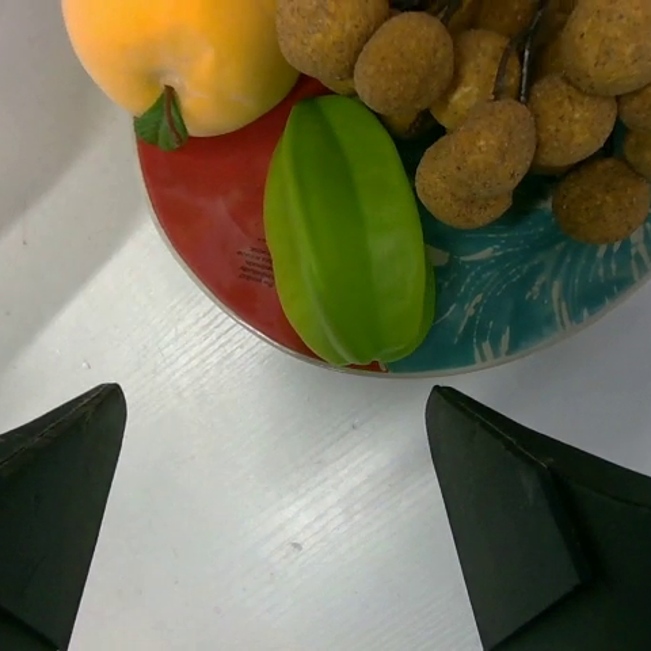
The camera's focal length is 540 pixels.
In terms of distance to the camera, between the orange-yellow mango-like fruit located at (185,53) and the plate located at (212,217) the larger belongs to the plate.
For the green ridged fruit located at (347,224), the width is 4.7 centimetres.
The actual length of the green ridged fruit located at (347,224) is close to 8.4 centimetres.
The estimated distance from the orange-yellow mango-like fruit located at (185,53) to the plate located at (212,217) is 7.2 centimetres.
